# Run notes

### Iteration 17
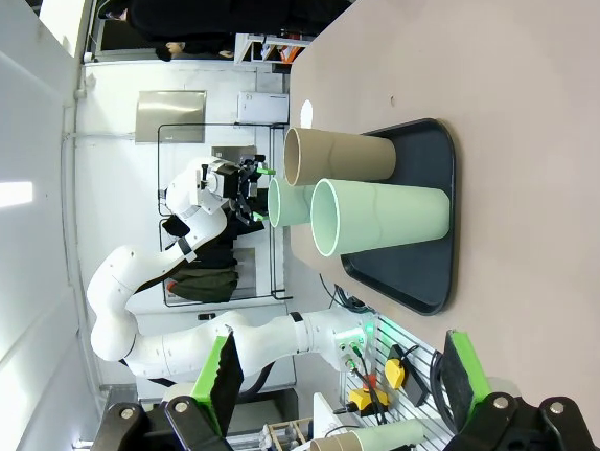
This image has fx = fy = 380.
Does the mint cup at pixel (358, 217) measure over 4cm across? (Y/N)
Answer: Y
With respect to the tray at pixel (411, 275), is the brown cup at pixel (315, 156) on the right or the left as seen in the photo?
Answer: left
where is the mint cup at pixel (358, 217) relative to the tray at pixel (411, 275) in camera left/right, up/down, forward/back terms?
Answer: left: 9.0cm, up: 7.6cm and back: 15.6cm
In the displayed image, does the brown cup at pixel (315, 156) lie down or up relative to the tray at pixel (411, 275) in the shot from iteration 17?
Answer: up

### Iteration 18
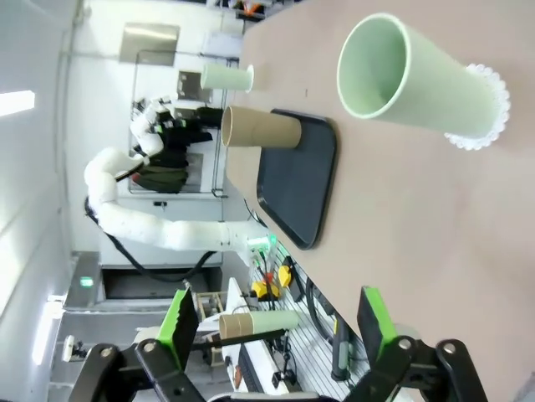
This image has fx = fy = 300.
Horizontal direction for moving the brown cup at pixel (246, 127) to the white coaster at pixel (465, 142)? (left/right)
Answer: right

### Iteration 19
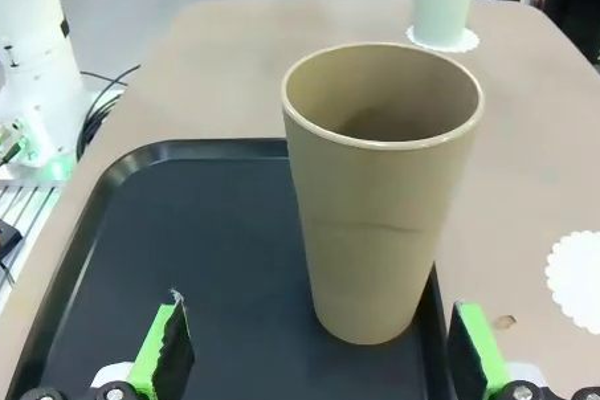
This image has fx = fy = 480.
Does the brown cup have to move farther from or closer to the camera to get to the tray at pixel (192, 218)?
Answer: farther
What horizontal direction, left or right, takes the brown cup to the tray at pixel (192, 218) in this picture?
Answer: left
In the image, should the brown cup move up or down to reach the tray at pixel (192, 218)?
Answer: down
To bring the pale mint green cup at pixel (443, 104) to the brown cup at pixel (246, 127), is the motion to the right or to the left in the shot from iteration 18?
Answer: left
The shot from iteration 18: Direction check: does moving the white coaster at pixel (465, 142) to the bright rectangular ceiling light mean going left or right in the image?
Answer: left
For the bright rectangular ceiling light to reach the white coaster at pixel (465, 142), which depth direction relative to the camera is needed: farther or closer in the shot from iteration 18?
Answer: closer
